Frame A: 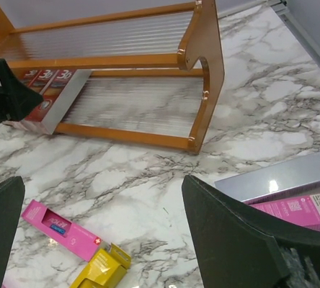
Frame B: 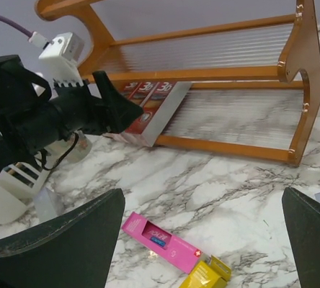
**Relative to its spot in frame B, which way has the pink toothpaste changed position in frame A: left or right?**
left

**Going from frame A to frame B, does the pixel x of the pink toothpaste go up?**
yes

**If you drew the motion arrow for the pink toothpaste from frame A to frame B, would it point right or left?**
right

